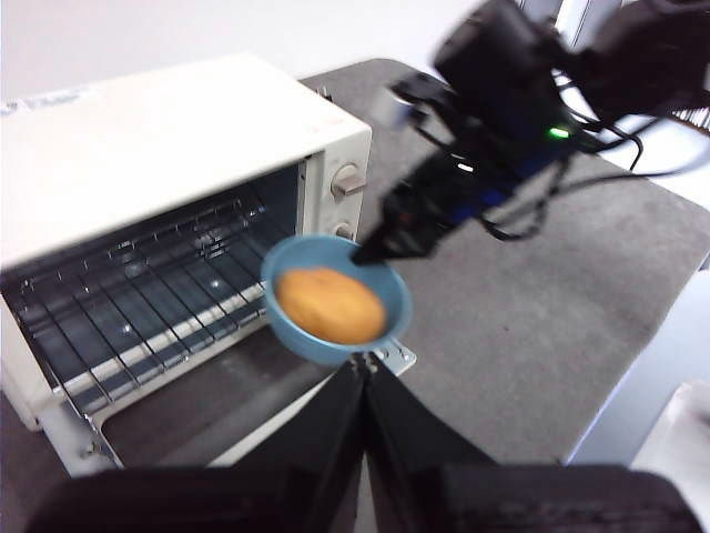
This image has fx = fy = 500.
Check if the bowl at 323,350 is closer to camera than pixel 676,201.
Yep.
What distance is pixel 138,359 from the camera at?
Around 459 millimetres.
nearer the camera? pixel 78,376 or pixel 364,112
Pixel 78,376.
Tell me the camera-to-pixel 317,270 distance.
Around 453 millimetres.
